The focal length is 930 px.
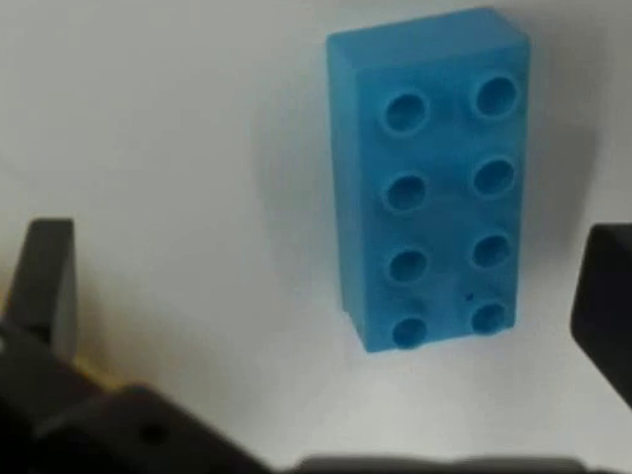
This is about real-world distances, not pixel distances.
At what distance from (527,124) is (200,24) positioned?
6.7 cm

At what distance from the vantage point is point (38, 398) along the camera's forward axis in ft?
0.329

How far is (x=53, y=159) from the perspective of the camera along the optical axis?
19.1 cm

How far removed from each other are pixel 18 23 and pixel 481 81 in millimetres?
90

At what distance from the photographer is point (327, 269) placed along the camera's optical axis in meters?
0.217

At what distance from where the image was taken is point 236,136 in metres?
0.196

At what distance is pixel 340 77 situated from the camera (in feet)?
0.612

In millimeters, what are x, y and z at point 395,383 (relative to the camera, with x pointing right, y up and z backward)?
(19, -36, -237)

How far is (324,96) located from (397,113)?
0.020 metres

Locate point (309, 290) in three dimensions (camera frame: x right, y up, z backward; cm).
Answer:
(-0.2, -1.2, -21.9)

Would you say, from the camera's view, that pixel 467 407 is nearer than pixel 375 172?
No

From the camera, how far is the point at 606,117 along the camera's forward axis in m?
0.213

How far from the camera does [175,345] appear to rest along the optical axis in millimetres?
219

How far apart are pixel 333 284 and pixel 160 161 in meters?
0.051

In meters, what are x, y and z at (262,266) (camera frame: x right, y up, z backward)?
(-0.012, -0.007, -0.213)

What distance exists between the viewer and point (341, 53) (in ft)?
0.604

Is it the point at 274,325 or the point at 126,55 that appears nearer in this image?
the point at 126,55

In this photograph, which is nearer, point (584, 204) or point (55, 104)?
point (55, 104)

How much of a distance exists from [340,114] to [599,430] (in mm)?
120

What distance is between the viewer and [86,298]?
0.208 meters

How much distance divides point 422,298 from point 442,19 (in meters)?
0.059
